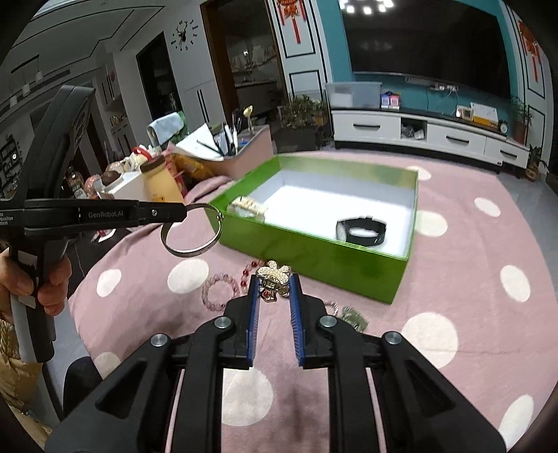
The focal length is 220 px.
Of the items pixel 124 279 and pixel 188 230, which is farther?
pixel 188 230

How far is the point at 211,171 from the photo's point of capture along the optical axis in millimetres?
553

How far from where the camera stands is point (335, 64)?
1.564 m

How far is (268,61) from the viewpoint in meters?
3.162

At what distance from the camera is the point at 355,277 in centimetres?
20.9

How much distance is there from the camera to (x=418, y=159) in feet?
4.907

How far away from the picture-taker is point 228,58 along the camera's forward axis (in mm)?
2145

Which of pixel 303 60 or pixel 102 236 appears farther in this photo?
pixel 303 60

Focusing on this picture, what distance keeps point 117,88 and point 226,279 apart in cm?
415.3

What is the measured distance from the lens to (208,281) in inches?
11.14

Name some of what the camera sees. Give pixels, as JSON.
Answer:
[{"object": "grey-and-black trigger handle", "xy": [24, 314]}]

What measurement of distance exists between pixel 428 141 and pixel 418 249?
5.588 feet

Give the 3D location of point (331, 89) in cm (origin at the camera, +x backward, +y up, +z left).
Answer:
(-151.1, 115.7, -46.7)

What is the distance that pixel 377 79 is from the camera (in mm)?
1474

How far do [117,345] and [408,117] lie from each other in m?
2.006

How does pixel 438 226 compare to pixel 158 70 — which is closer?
pixel 438 226

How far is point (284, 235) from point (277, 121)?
3791 mm

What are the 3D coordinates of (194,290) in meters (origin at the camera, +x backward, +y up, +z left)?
(-0.274, -0.090, 0.114)
